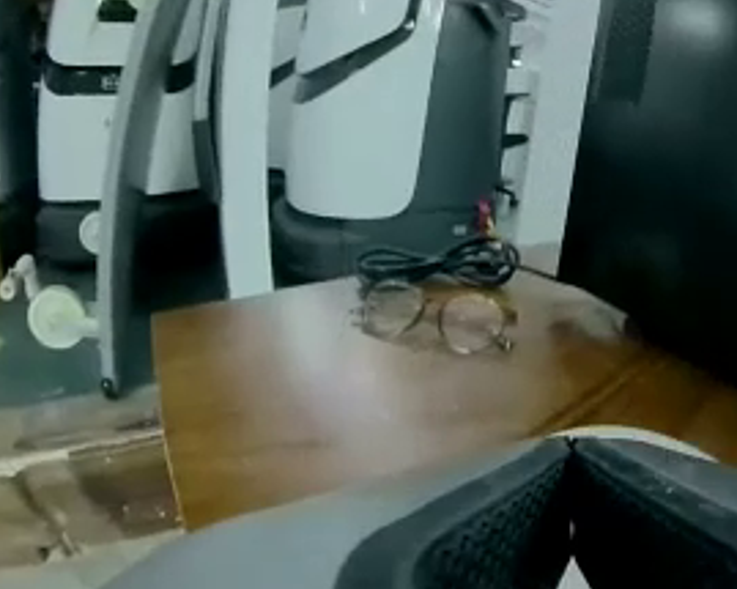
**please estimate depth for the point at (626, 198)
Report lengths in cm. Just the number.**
31.6

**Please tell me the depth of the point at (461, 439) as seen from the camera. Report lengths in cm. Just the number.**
26.7

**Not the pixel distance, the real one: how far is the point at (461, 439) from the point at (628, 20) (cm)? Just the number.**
37.8

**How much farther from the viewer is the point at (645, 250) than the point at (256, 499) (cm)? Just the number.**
6.3

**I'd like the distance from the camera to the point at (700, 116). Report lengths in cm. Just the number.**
22.6

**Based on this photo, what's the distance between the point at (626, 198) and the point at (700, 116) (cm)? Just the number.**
10.5

